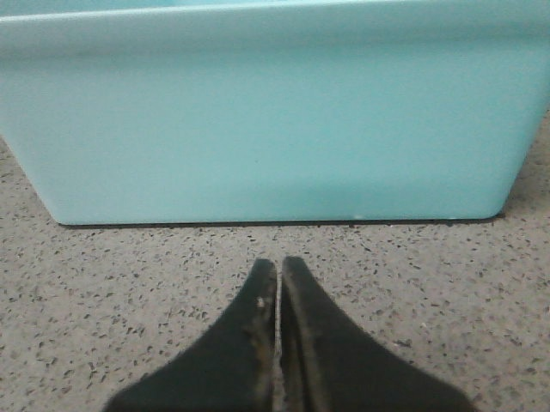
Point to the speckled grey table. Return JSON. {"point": [103, 299]}
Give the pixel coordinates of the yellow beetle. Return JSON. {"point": null}
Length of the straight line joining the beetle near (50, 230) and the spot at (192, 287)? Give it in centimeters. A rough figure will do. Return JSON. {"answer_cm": null}
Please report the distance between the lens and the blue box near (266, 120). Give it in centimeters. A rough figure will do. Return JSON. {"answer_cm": 17}
